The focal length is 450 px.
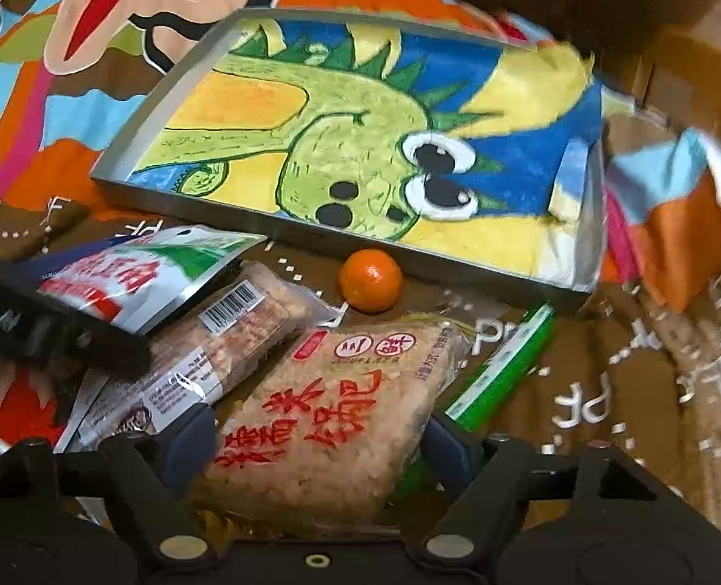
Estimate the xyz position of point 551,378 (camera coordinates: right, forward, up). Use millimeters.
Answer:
(92, 201, -40)

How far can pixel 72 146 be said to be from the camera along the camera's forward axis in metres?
0.33

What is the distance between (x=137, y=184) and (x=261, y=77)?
0.17 metres

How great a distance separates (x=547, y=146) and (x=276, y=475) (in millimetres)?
315

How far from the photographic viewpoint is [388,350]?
0.15 m

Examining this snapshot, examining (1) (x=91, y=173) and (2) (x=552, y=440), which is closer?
(2) (x=552, y=440)

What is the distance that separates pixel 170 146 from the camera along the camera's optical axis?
346 millimetres

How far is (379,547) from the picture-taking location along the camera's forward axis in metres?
0.06

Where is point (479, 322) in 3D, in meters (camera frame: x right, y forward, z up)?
(0.065, 0.240, -0.016)

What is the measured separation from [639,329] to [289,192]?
0.24 meters

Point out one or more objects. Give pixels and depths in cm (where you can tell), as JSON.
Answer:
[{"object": "green packet", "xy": [501, 369], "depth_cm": 20.4}, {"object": "small orange", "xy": [371, 280], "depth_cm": 23.9}, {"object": "clear bar pack", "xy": [216, 344]}, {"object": "blanket", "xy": [635, 393], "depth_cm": 17.2}, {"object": "rice cake pack", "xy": [337, 411], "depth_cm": 13.2}]

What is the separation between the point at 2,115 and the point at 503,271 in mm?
519

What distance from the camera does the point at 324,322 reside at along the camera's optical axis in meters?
0.24

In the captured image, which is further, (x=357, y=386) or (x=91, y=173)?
(x=91, y=173)

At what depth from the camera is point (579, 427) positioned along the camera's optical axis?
17.5 cm

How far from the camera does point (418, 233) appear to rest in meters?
0.29

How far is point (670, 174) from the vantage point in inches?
10.09

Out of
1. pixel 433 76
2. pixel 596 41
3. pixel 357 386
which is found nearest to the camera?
pixel 357 386
